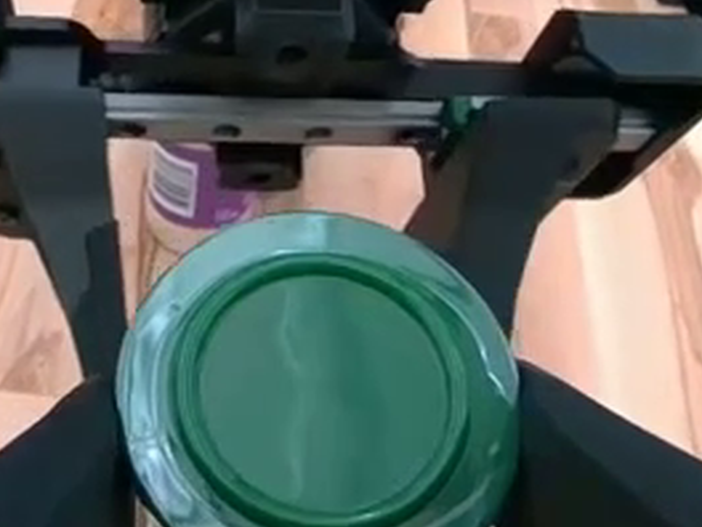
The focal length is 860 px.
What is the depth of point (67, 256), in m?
0.158
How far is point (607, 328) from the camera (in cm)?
38.2
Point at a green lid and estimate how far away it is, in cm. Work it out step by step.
Pixel: (317, 350)
Endpoints: (176, 395), (466, 395)
Span in pixels = 466 − 176 = 290 px
Real span ≈ 3.0 cm
Depth = focal length × real span ÷ span in pixels = 860 × 3.0 ÷ 290 = 8.9 cm
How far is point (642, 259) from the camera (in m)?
0.408
